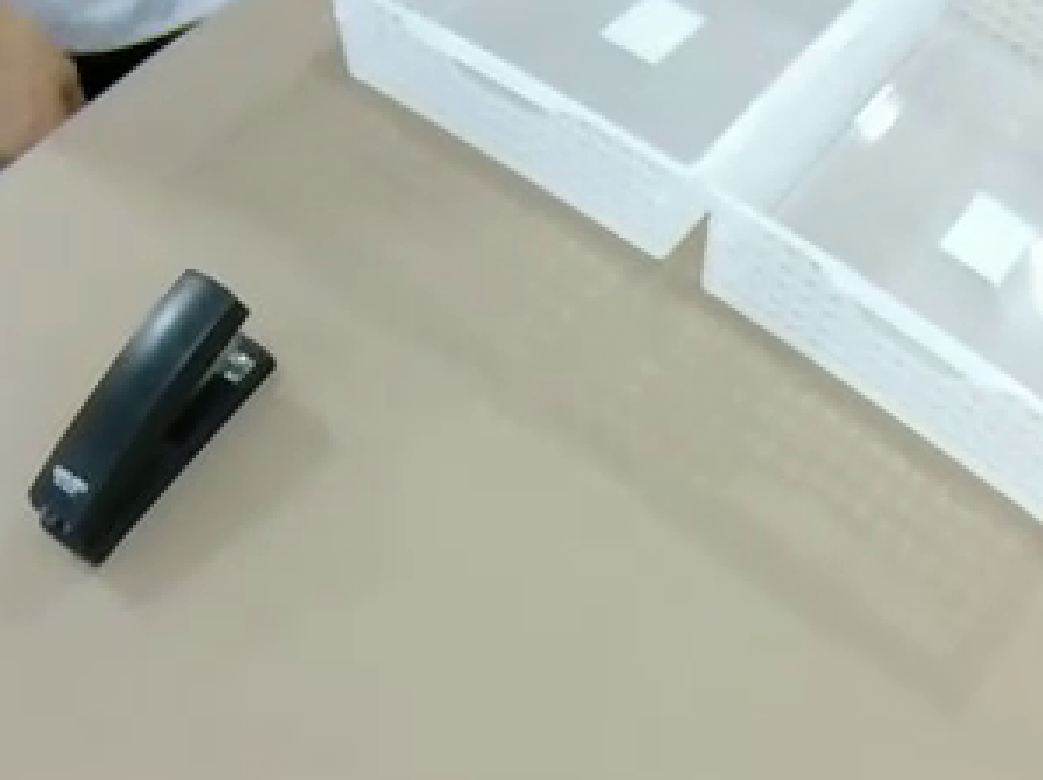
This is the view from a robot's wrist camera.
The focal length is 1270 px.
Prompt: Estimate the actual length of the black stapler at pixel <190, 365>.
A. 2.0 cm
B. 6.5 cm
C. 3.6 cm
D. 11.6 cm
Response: D. 11.6 cm

